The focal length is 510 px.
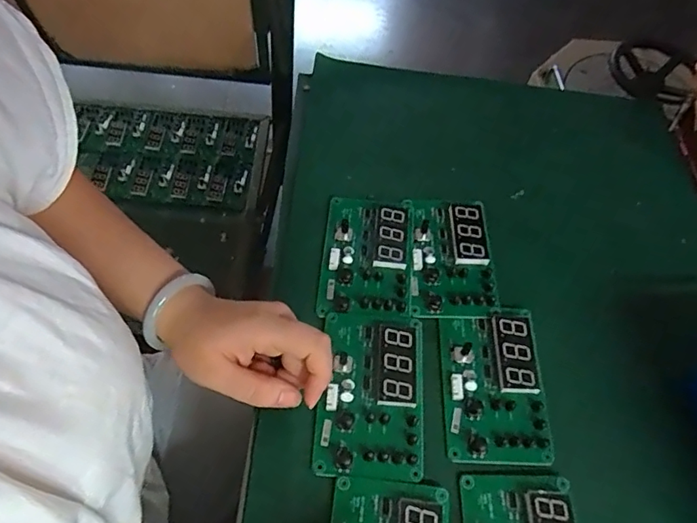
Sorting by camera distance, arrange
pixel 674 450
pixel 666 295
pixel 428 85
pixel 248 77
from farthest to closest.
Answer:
1. pixel 248 77
2. pixel 428 85
3. pixel 666 295
4. pixel 674 450

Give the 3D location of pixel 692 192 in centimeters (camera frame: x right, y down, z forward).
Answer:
(34.3, -6.9, 50.5)

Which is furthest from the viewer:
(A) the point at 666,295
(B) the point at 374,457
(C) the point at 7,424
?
(A) the point at 666,295

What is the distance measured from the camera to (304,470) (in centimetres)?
34.9

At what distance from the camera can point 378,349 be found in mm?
387

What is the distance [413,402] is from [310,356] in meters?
0.096

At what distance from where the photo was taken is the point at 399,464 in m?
0.348

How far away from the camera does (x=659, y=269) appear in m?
0.468

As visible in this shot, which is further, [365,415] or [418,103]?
[418,103]

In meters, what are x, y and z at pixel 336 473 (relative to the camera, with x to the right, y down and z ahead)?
(-0.008, 0.145, 0.345)

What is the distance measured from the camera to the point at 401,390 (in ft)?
1.204

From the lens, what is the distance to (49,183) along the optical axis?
0.279m

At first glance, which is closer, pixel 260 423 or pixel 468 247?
pixel 260 423

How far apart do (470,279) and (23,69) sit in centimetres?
33.7

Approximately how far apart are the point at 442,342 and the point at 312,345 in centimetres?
13.0

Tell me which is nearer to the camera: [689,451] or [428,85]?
[689,451]

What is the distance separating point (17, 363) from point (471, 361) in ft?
0.969

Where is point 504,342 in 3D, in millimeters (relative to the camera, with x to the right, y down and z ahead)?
(121, 63, 392)

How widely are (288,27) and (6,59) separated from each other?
2.551ft

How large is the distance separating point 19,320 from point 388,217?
29.2 centimetres

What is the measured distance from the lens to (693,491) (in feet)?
1.199

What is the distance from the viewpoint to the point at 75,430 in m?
0.244

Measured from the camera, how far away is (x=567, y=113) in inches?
21.70
